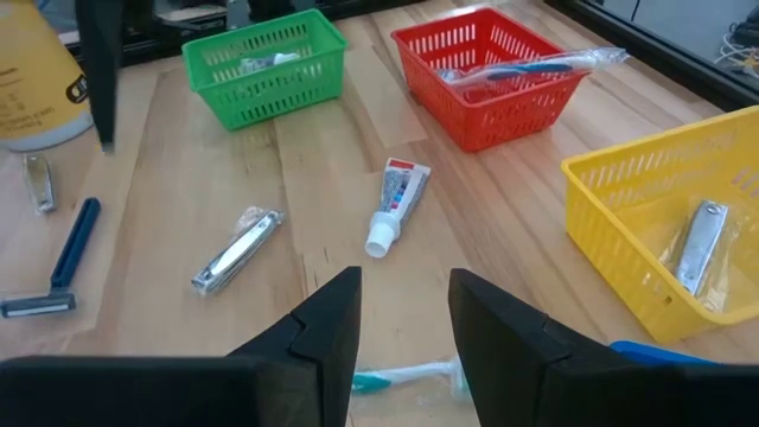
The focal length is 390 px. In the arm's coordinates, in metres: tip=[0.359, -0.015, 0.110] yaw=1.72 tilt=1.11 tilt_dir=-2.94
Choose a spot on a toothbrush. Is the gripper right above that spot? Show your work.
Toothbrush: at (403, 378)
Going straight down, the gripper lands at: (423, 413)
Gap right in the image: about -0.009 m
Gap up in the image: about 0.015 m
Image right, in the arm's axes = (cos(yaw), sin(yaw)) = (cos(1.72), sin(1.72)) = (-0.149, 0.989)
Image up, in the arm's axes = (-sin(yaw), cos(yaw)) = (-0.989, -0.149)
Move = gap right * image right + gap up * image up = -0.009 * (-0.149, 0.989) + 0.015 * (-0.989, -0.149) = (-0.013, -0.011) m
Target = tip + move = (0.359, -0.015) + (-0.013, -0.011) = (0.346, -0.026) m
Distance to move = sqrt((-0.013)^2 + (-0.011)^2) = 0.017 m
Lined up (within 0.02 m)? 0.017 < 0.02, so yes
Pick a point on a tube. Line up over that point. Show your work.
Tube: at (391, 205)
Going straight down, the gripper lands at: (423, 413)
Gap right in the image: about -0.012 m
Gap up in the image: about 0.130 m
Image right, in the arm's axes = (cos(yaw), sin(yaw)) = (cos(1.72), sin(1.72)) = (-0.149, 0.989)
Image up, in the arm's axes = (-sin(yaw), cos(yaw)) = (-0.989, -0.149)
Move = gap right * image right + gap up * image up = -0.012 * (-0.149, 0.989) + 0.130 * (-0.989, -0.149) = (-0.127, -0.031) m
Target = tip + move = (0.359, -0.015) + (-0.127, -0.031) = (0.232, -0.046) m
Distance to move = sqrt((-0.127)^2 + (-0.031)^2) = 0.131 m
Lined up to begin with (within 0.02 m)? 0.131 >= 0.02, so no
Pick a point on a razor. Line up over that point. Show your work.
Razor: at (65, 254)
Going straight down, the gripper lands at: (423, 413)
Gap right in the image: about -0.258 m
Gap up in the image: about 0.113 m
Image right, in the arm's axes = (cos(yaw), sin(yaw)) = (cos(1.72), sin(1.72)) = (-0.149, 0.989)
Image up, in the arm's axes = (-sin(yaw), cos(yaw)) = (-0.989, -0.149)
Move = gap right * image right + gap up * image up = -0.258 * (-0.149, 0.989) + 0.113 * (-0.989, -0.149) = (-0.073, -0.272) m
Target = tip + move = (0.359, -0.015) + (-0.073, -0.272) = (0.286, -0.287) m
Distance to move = sqrt((-0.073)^2 + (-0.272)^2) = 0.282 m
Lined up to begin with (within 0.02 m)? 0.282 >= 0.02, so no
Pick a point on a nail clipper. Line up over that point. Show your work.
Nail clipper: at (238, 252)
Going straight down, the gripper lands at: (423, 413)
Gap right in the image: about -0.120 m
Gap up in the image: about 0.105 m
Image right, in the arm's axes = (cos(yaw), sin(yaw)) = (cos(1.72), sin(1.72)) = (-0.149, 0.989)
Image up, in the arm's axes = (-sin(yaw), cos(yaw)) = (-0.989, -0.149)
Move = gap right * image right + gap up * image up = -0.120 * (-0.149, 0.989) + 0.105 * (-0.989, -0.149) = (-0.086, -0.134) m
Target = tip + move = (0.359, -0.015) + (-0.086, -0.134) = (0.273, -0.149) m
Distance to move = sqrt((-0.086)^2 + (-0.134)^2) = 0.159 m
Lined up to begin with (within 0.02 m)? 0.159 >= 0.02, so no
